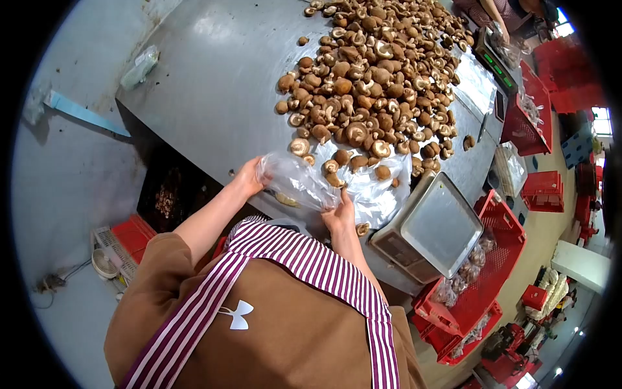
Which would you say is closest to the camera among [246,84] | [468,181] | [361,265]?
[361,265]

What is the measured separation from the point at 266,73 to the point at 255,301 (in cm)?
66.1

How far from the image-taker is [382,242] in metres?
0.595

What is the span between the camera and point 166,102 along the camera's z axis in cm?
55.4

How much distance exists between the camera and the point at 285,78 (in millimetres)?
540

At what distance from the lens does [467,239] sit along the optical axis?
542 mm

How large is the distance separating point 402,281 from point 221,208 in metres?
0.667

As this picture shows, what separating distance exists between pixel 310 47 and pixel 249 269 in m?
0.695

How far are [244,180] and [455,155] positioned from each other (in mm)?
735

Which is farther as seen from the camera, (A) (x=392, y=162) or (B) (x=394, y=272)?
(B) (x=394, y=272)

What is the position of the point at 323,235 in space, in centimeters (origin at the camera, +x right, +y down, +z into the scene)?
(2.5, 13.8, 64.7)

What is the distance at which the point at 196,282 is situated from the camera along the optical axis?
180mm

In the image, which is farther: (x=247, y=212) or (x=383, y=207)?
(x=247, y=212)

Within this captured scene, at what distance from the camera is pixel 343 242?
1.544 feet

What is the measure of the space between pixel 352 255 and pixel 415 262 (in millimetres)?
307

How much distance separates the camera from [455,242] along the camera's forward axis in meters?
0.541

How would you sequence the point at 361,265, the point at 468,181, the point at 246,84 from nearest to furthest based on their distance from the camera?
the point at 361,265
the point at 246,84
the point at 468,181

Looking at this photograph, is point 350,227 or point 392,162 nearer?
point 350,227

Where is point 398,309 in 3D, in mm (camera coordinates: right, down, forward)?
(191, 266, 374)

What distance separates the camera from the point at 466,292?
3.583ft

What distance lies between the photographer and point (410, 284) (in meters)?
0.658

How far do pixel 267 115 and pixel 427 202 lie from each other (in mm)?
560

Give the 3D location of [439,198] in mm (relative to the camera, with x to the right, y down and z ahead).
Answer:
(380, 13, 524)
